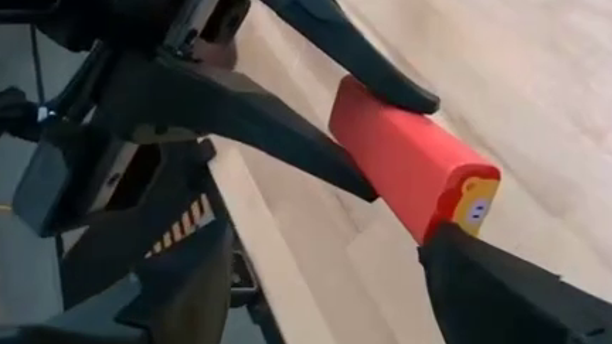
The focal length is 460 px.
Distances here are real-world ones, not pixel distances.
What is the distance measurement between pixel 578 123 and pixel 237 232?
1.029 feet

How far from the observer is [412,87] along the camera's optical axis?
0.430ft

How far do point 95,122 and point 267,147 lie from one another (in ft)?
0.209

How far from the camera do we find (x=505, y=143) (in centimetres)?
33.0

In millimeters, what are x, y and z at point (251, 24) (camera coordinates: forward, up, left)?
(536, 175, 65)

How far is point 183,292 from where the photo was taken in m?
0.067

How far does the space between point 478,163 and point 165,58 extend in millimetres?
98

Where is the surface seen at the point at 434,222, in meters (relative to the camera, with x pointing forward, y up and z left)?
(0.106, -0.011, -0.029)

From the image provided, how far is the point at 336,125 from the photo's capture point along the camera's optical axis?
0.152 meters

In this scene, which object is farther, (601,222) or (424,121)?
(601,222)

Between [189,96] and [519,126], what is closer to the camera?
[189,96]

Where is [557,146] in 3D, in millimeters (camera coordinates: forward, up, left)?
(309, 17, -167)

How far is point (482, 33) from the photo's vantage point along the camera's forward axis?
0.359 metres

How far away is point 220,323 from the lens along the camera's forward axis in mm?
90

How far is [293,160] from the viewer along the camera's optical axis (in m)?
0.141

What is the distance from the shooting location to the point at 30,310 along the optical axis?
2680 millimetres

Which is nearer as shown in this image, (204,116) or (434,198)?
(434,198)

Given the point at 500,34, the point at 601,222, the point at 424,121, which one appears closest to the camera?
the point at 424,121

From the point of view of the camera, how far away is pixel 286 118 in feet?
0.472

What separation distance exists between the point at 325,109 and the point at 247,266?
16.7 centimetres

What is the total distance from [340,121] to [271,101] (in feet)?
0.077

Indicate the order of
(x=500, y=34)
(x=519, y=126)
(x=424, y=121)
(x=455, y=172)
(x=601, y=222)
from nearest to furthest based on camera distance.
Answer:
1. (x=455, y=172)
2. (x=424, y=121)
3. (x=601, y=222)
4. (x=519, y=126)
5. (x=500, y=34)
